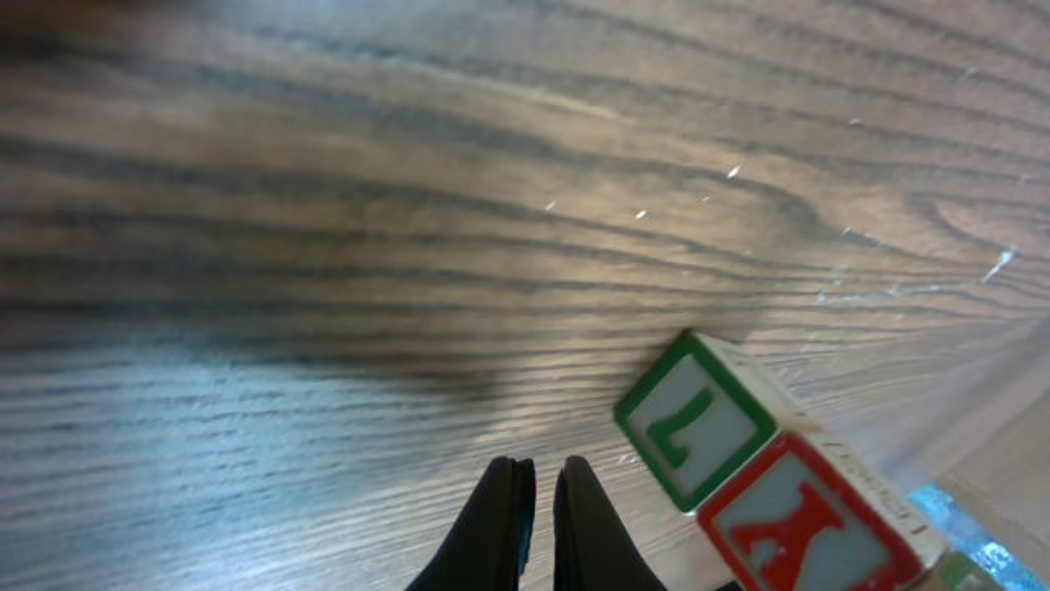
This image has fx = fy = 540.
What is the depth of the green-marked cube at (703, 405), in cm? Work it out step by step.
Actual size: about 2.9 cm
Edge pixels: (666, 354), (744, 463)
Apparent size = sqrt((744 - 666)^2 + (463 - 354)^2) = 134 px
Depth = focal length * actual size / apparent size = 540 * 2.9 / 134 = 11.7 cm
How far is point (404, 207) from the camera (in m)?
0.067
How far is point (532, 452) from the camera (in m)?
0.127
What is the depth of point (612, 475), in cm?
16.2
